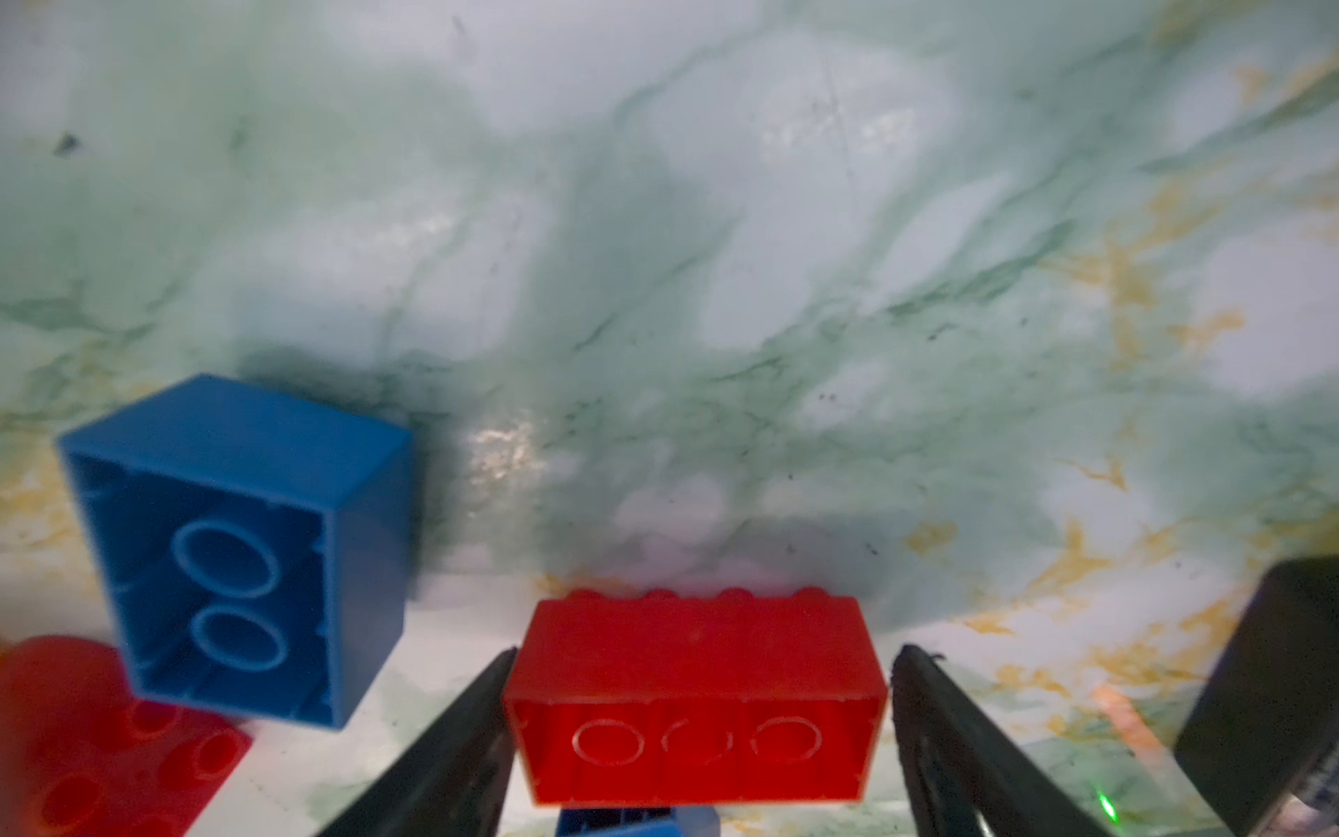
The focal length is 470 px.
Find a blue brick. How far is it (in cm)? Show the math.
Position in the image: (225, 602)
Endpoints: (207, 708), (250, 386)
Span in pixels = √((250 - 207)² + (708 - 386)²) = 325 px
Physical span ≈ 5.1 cm
Depth = focal length × physical span / span in pixels = 470 × 5.1 / 325 = 7.4 cm
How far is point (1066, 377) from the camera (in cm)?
7.9
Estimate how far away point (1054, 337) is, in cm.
7.6
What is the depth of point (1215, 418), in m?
0.083
